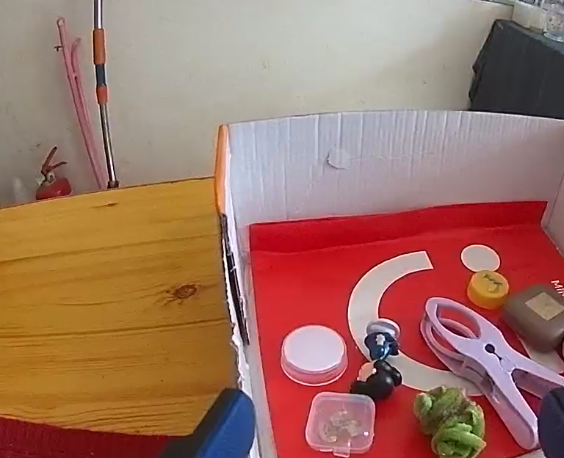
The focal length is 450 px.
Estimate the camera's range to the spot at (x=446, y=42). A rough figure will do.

127 cm

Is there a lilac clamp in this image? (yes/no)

yes

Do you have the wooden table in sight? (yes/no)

yes

